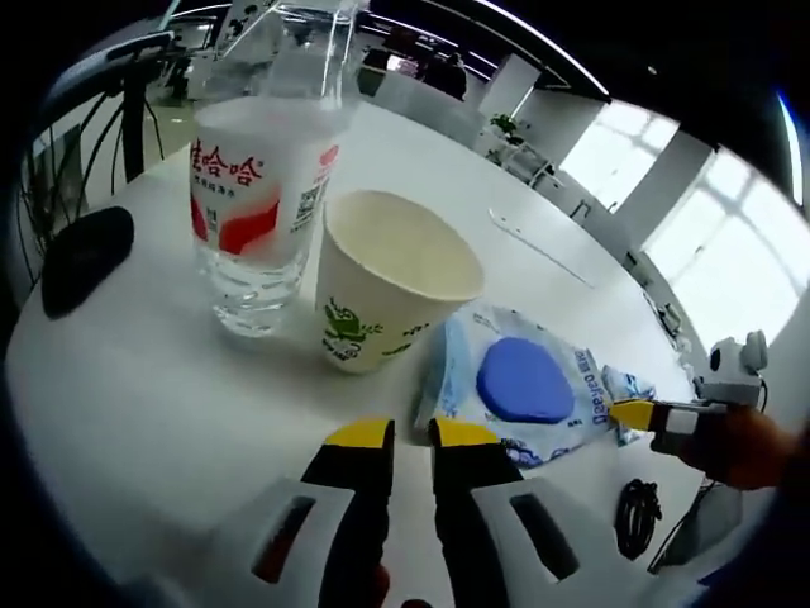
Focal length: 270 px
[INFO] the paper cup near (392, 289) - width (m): 0.075
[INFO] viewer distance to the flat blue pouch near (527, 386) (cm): 18.5
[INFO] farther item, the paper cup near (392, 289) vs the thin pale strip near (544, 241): thin pale strip
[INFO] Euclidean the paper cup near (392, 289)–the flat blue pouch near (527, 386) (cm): 15.2
